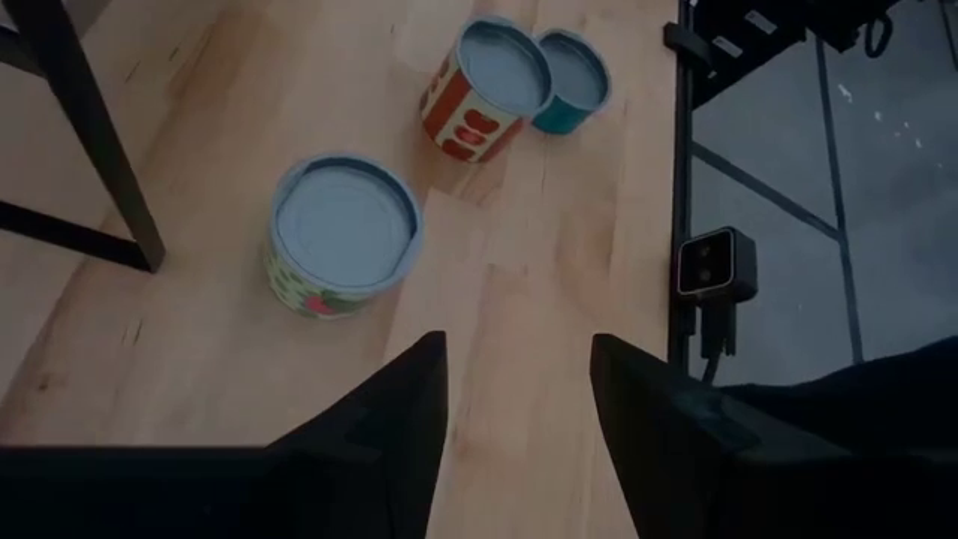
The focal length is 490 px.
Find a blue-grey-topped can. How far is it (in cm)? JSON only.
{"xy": [577, 66], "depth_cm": 34.5}
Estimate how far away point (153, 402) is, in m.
0.203
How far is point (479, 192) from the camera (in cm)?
30.9
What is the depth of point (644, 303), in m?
0.347
